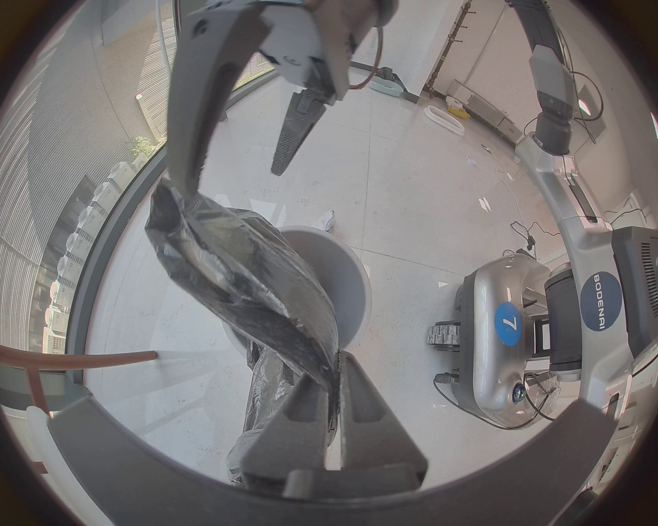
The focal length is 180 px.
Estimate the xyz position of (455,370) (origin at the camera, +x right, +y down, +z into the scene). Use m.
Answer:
(0.394, 0.331, 0.421)

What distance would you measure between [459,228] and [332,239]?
763 millimetres

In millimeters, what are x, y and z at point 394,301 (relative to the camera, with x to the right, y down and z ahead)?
(210, 120, 534)

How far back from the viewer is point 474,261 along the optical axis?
0.667 meters

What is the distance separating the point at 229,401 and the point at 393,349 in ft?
1.559

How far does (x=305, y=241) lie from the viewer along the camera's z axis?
1.011ft

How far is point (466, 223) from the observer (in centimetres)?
75.0

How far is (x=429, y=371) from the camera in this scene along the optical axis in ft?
1.515

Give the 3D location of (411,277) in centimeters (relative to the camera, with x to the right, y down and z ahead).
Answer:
(28.7, 4.6, 57.8)

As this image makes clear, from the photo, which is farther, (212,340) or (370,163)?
(370,163)

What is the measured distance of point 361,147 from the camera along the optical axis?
0.810m

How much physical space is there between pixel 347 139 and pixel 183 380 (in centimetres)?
118.5

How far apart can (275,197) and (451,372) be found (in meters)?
0.833

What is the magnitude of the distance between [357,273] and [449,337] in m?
0.347

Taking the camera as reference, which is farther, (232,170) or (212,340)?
(232,170)

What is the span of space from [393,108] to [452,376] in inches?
72.10

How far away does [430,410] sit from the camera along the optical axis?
411 mm

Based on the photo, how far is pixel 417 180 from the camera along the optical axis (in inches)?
31.15

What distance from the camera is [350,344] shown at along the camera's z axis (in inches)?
9.71

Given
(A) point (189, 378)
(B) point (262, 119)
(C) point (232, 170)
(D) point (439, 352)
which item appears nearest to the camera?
(A) point (189, 378)

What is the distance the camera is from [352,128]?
0.879m

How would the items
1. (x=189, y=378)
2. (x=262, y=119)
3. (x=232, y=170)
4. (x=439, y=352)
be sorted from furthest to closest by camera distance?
(x=262, y=119) → (x=232, y=170) → (x=439, y=352) → (x=189, y=378)

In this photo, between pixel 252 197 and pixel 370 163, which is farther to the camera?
pixel 370 163
